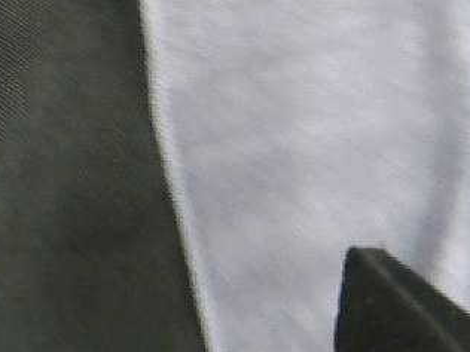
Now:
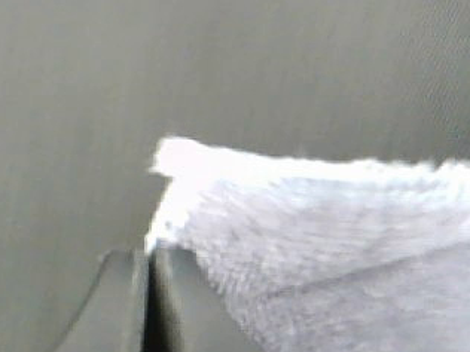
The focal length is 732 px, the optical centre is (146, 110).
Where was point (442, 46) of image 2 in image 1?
out of view
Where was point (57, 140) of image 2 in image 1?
out of view
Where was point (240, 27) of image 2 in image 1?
out of view
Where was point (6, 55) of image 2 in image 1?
out of view
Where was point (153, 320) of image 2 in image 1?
on the gripper
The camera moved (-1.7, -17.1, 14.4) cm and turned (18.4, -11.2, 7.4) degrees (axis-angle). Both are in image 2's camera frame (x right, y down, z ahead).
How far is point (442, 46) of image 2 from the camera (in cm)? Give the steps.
In image 1: out of view, so can't triangulate
Depth ~ 33.4 cm
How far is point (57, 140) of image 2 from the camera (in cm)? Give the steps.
In image 1: out of view, so can't triangulate
Depth ~ 33.6 cm
